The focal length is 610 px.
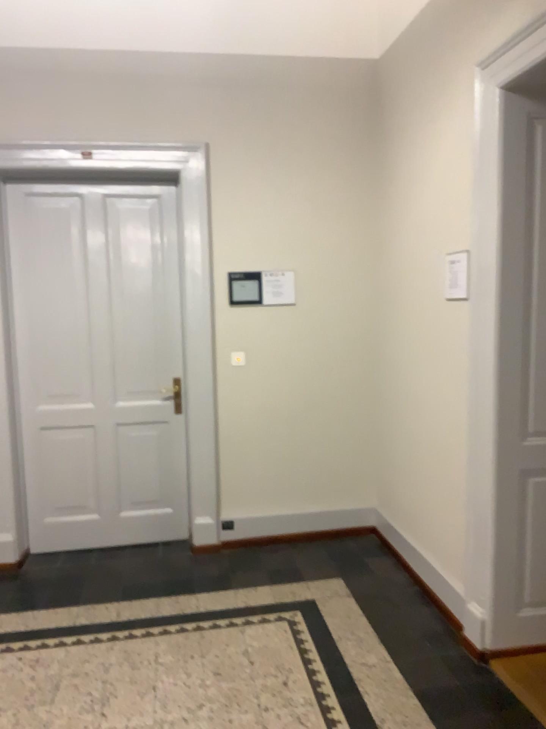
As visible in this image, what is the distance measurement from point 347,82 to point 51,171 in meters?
1.87

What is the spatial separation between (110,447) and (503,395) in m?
2.46

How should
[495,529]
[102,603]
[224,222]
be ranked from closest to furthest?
1. [495,529]
2. [102,603]
3. [224,222]

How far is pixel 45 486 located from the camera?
384cm

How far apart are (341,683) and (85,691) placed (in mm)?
1022

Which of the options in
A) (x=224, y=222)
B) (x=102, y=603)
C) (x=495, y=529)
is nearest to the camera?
(x=495, y=529)

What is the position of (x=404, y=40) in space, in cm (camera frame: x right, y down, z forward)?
(74, -177, 342)

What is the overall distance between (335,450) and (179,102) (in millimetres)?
2343

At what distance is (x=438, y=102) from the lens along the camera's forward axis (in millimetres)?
2973

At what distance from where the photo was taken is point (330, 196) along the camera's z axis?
3.81m

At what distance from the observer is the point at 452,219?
284cm

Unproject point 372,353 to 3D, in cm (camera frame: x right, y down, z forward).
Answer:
(65, -2, 395)

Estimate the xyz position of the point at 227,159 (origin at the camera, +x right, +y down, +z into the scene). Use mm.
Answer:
(-268, -1189, 3693)

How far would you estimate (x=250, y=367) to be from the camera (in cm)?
383

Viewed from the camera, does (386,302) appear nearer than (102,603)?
No

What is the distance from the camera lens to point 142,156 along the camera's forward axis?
3.58 metres

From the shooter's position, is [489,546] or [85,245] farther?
[85,245]

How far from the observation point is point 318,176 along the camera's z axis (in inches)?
149

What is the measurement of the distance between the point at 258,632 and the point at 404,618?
0.71 metres

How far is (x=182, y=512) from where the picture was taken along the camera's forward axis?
398cm

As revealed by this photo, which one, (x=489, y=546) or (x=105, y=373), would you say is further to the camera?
(x=105, y=373)

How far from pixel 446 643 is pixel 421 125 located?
254cm

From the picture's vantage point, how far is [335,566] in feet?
11.7
